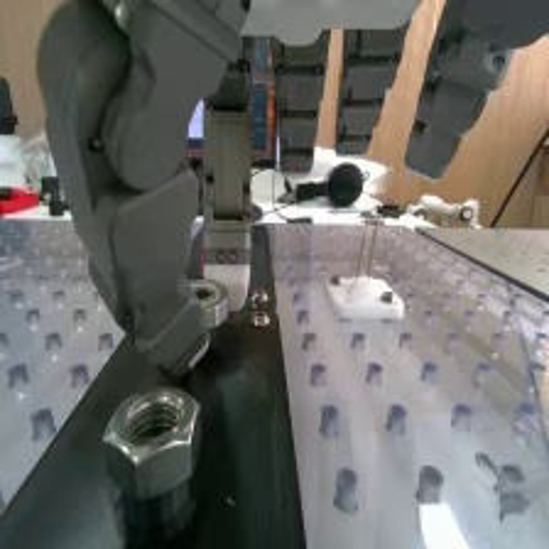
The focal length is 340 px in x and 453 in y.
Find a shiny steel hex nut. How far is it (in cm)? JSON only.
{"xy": [150, 442], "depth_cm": 6.7}
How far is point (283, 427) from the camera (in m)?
0.10
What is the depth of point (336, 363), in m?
0.15
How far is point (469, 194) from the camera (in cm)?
267.9
